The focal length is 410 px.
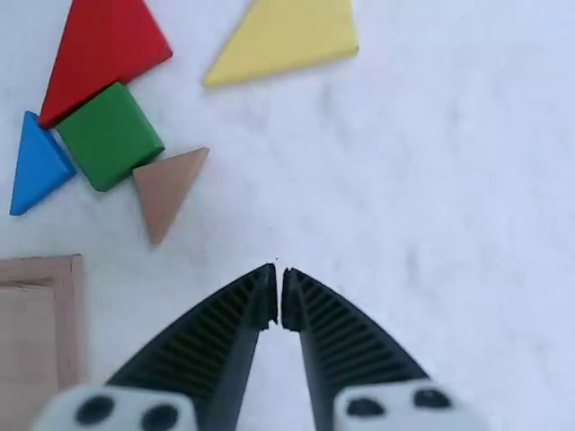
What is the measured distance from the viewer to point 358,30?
0.18 m

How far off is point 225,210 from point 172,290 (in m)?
0.04

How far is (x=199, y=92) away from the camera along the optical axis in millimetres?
185

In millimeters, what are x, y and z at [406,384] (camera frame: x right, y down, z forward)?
(23, 33, 77)

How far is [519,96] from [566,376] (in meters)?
0.12

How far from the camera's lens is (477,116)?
0.576 feet

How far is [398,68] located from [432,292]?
9.9cm

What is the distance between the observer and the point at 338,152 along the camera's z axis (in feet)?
0.59

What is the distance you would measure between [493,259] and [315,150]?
90mm

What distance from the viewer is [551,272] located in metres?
0.17

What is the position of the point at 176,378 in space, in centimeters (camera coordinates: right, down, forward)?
(-2.1, 3.4, 8.3)

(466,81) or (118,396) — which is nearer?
(118,396)

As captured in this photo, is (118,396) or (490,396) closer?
(118,396)

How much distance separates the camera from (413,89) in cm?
17.7

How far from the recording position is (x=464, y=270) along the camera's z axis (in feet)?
0.58

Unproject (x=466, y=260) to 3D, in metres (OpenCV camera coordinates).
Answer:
(0.079, 0.022, 0.177)

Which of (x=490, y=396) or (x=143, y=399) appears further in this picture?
(x=490, y=396)

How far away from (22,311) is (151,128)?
4.14 inches

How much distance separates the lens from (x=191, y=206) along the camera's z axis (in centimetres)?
18.6

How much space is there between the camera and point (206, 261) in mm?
187

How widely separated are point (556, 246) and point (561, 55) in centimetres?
8.1
